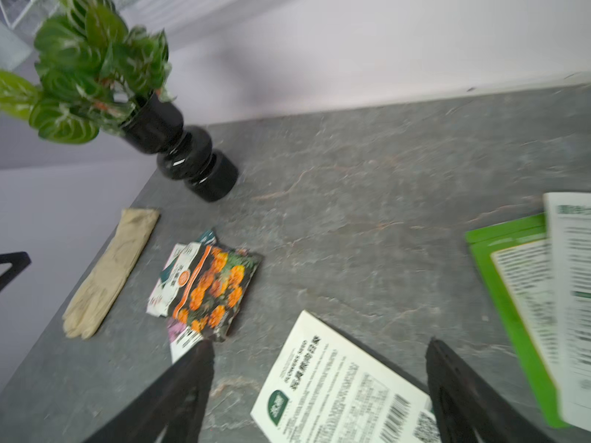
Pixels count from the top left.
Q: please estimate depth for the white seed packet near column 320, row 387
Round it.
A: 10 inches.
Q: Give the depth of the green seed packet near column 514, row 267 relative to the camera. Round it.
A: The camera is 9 inches from the green seed packet near column 514, row 267.
